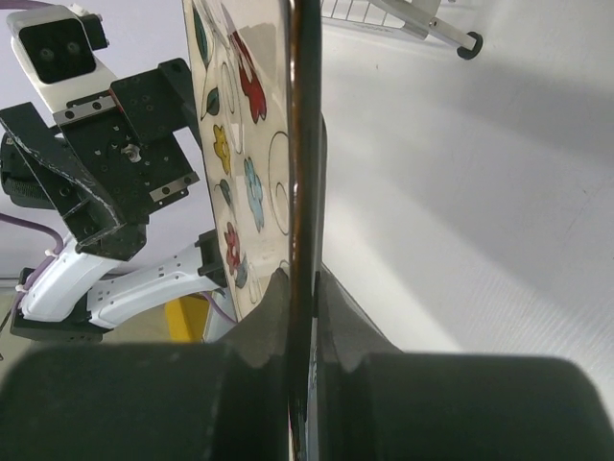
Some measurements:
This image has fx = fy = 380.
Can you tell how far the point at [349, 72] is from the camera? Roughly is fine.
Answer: About 52 centimetres.
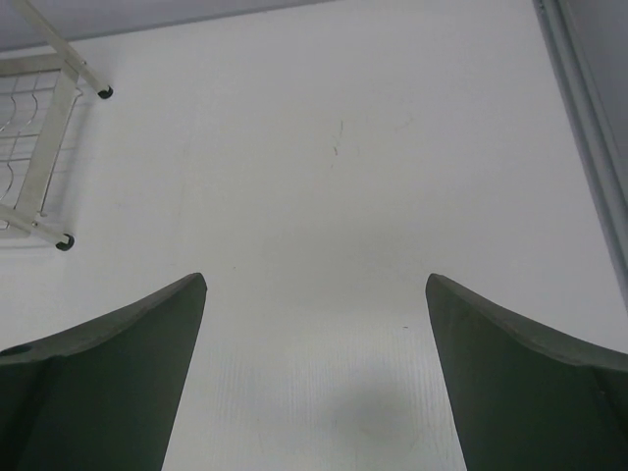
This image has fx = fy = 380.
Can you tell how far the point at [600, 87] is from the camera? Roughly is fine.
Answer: About 50 centimetres.
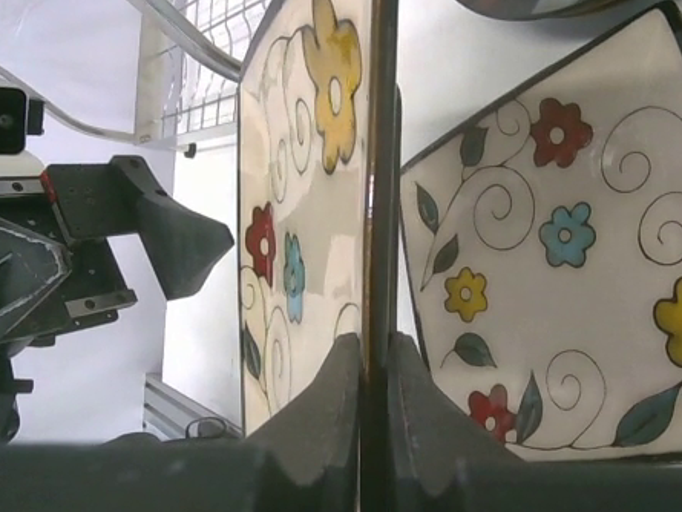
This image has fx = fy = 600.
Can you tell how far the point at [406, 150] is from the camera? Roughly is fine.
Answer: About 45 centimetres.
